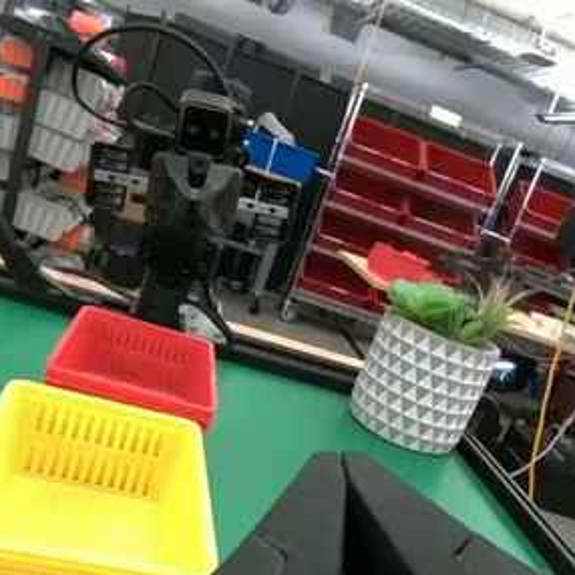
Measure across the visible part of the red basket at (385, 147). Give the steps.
True size ≈ 44.4 cm
Opposite edges: (352, 135), (422, 160)
Size in pixels = sqrt((422 - 352)^2 + (160 - 135)^2) = 74 px
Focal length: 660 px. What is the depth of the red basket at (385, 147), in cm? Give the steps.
Distance = focal length * true size / size in pixels = 660 * 44.4 / 74 = 396.0 cm
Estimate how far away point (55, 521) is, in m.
0.347
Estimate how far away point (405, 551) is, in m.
0.070
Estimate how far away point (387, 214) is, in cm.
385.1
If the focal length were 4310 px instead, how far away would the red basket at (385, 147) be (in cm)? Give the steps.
Distance = focal length * true size / size in pixels = 4310 * 44.4 / 74 = 2586.0 cm
